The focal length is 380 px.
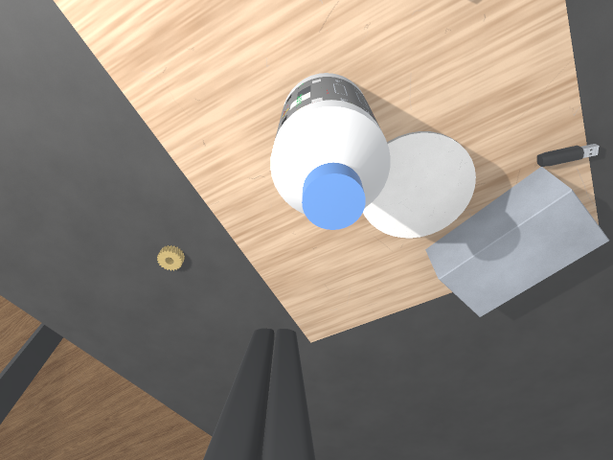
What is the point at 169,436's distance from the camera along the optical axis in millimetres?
1965

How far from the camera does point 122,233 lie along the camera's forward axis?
35.9cm

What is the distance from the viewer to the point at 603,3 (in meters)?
0.256

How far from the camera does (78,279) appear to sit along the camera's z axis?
390mm

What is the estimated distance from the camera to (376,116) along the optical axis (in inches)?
11.70

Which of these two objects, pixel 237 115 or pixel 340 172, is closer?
pixel 340 172

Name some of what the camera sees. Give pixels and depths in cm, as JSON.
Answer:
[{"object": "gear", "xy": [170, 258], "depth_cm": 37.4}, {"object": "coaster", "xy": [422, 185], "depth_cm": 32.4}, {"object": "box", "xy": [515, 242], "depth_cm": 30.4}, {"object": "plug", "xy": [566, 154], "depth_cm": 29.9}, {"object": "bottle", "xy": [329, 151], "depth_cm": 18.8}]

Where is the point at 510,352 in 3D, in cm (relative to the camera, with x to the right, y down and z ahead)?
(23.5, 14.1, 43.8)

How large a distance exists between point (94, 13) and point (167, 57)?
5.3 cm

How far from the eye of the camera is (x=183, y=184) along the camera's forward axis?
33.1 centimetres

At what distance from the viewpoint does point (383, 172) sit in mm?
210

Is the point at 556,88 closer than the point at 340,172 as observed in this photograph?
No

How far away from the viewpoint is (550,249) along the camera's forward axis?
0.307 metres

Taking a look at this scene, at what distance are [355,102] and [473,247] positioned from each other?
0.173 m

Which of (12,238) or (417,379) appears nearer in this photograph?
(12,238)

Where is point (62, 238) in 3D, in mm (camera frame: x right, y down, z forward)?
(-233, 8, 363)

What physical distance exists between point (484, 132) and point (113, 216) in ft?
1.081

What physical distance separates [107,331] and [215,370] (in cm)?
13.1
